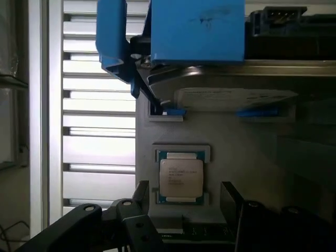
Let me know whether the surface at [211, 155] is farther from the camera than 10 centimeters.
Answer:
Yes
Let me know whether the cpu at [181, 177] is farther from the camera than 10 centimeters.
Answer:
Yes
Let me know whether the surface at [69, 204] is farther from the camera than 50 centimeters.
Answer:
No
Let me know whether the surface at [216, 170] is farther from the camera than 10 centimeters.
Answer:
Yes
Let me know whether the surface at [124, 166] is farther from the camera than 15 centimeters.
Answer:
Yes
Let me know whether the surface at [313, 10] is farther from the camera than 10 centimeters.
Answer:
Yes
